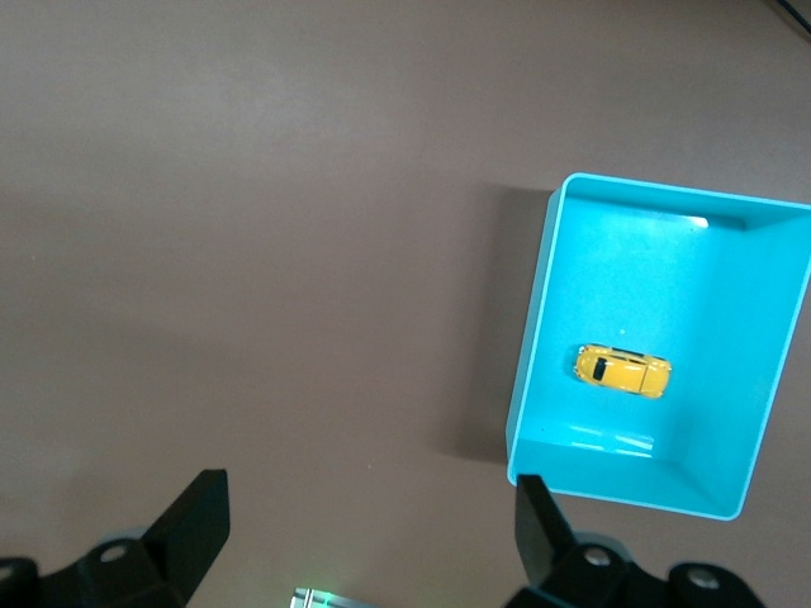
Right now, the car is 44.5 cm from the gripper tips.
